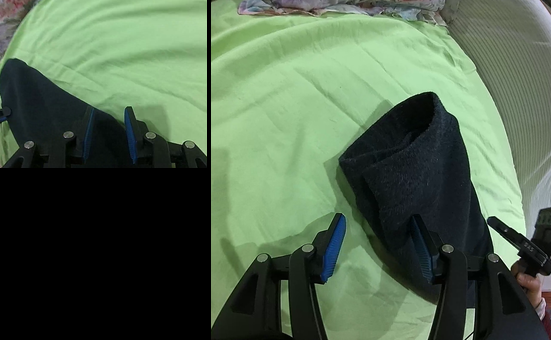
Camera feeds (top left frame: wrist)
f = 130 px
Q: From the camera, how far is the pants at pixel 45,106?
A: 170 millimetres
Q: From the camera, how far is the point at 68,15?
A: 216 millimetres
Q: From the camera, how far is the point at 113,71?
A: 160 millimetres
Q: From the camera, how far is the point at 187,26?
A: 118 millimetres
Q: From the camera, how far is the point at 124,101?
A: 148 millimetres
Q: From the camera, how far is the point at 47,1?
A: 268 millimetres
